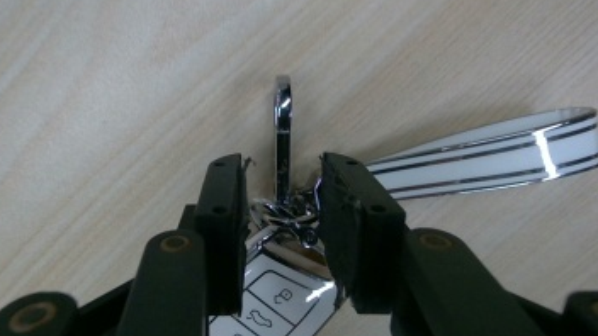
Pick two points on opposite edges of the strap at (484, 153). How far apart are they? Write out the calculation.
True size ≈ 2.2 cm
Edge pixels: (479, 128), (492, 189)
Apparent size = √((492 − 479)² + (189 − 128)²) = 62 px
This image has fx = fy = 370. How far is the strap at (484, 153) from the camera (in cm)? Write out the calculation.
Depth = focal length × true size / apparent size = 370 × 2.2 / 62 = 13.1 cm
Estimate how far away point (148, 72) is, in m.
0.119
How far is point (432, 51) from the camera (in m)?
0.122
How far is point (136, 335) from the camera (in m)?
0.050
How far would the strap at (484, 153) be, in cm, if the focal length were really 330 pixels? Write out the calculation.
Depth = focal length × true size / apparent size = 330 × 2.2 / 62 = 11.7 cm
